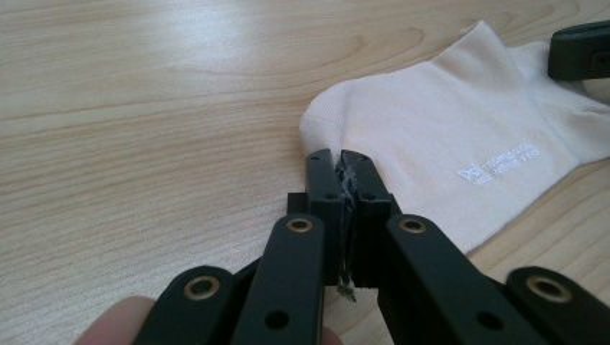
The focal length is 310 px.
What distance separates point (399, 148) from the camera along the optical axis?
124 millimetres

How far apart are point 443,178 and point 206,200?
0.291 ft

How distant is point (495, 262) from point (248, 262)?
0.091 m

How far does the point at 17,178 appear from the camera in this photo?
97 mm

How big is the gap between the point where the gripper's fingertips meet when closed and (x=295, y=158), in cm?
2.0

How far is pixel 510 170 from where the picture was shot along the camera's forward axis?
0.135 metres

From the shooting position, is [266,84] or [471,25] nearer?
[266,84]

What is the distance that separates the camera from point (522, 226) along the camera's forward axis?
0.415 feet

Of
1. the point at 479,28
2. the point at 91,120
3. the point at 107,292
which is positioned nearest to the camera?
the point at 107,292

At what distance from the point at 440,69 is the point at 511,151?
0.054 m

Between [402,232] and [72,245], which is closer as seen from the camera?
[402,232]

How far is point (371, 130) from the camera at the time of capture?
0.126 m

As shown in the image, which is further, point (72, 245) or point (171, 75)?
point (171, 75)

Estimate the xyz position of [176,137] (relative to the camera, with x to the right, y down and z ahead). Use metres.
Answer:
(-0.048, -0.013, 0.116)

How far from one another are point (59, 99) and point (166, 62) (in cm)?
4.2

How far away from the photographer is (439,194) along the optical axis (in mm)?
115

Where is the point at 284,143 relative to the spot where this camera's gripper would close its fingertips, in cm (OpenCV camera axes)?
(-1.8, -1.9, 1.1)

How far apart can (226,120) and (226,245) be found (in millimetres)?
51

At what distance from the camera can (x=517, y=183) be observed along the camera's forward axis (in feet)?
0.445

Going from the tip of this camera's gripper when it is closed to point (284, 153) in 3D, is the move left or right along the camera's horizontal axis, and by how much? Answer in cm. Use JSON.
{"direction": "left", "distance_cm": 1.8}

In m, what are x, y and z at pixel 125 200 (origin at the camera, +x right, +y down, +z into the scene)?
(-0.058, 0.009, 0.101)

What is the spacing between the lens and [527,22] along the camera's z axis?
213mm

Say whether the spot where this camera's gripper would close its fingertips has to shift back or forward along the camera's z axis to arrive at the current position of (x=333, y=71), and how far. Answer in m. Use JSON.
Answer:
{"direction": "forward", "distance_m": 0.037}

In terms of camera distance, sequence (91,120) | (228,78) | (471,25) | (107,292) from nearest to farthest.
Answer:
1. (107,292)
2. (91,120)
3. (228,78)
4. (471,25)

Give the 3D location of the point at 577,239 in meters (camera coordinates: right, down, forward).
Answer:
(0.113, 0.028, 0.129)

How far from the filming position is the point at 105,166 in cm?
10.5

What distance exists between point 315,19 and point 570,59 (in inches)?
5.35
